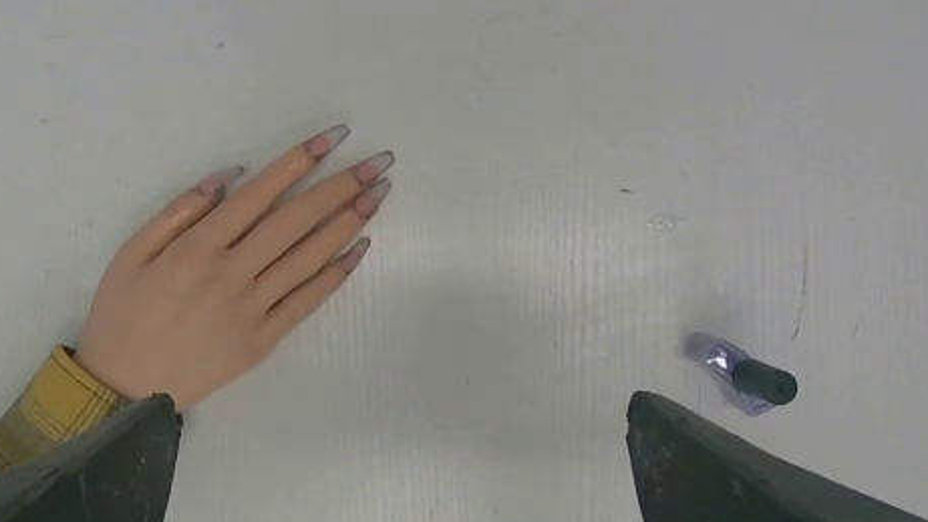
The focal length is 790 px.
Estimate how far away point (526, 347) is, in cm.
38.7
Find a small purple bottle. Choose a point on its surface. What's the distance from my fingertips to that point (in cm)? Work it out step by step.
Where the fingertips would meet: at (399, 407), depth ~ 14.9 cm
Small purple bottle: at (755, 385), depth ~ 34.9 cm
Ahead = object depth - fingertip depth = 34.9 - 14.9 = 20.0 cm
Right of the fingertips ~ 15.7 cm
Down from the fingertips ~ 1.4 cm
Total distance = sqrt(ahead**2 + right**2 + down**2) = sqrt(20.0**2 + 15.7**2 + 1.4**2) = 25.5 cm
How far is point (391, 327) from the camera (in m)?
0.391
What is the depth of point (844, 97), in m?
0.369
